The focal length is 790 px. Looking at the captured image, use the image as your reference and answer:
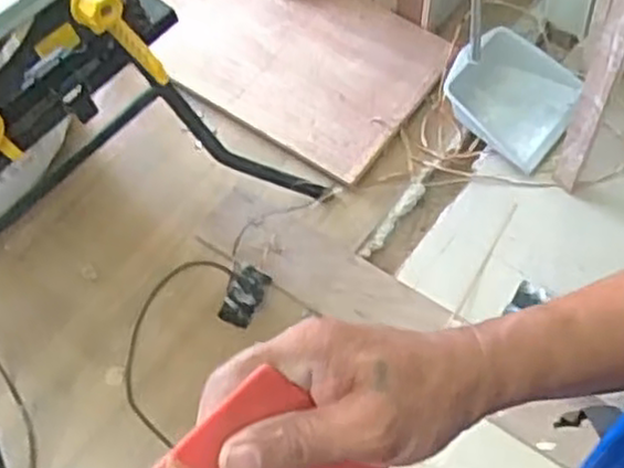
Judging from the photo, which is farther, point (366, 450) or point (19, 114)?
point (19, 114)

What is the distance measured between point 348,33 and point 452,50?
0.771ft

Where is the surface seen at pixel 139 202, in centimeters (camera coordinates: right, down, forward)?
(-36.5, -6.6, 175.6)

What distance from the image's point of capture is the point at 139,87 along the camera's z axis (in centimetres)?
164.2

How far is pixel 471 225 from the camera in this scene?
1.568 m

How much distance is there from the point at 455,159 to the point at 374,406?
134.2 cm

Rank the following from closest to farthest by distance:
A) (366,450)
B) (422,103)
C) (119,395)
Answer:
1. (366,450)
2. (119,395)
3. (422,103)

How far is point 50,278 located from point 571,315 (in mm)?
1455

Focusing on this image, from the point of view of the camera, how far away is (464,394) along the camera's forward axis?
353mm

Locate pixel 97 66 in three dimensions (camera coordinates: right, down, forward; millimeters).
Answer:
(-287, -227, 1128)

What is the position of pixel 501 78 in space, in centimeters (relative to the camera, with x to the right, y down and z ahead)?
(40.9, -33.4, 166.9)

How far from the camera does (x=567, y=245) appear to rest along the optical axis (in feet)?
4.959

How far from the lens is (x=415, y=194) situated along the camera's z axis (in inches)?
64.28

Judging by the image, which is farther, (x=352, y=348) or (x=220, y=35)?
(x=220, y=35)

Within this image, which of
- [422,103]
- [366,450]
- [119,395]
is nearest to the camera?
[366,450]

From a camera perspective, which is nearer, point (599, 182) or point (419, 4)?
point (599, 182)

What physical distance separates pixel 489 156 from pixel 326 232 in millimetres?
376

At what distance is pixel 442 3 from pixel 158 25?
28.76 inches

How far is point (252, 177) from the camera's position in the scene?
1603 millimetres

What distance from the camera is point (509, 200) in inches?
61.73

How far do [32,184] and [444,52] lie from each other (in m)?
0.906

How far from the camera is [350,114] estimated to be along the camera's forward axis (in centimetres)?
169.3

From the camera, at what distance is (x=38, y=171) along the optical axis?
1666 mm
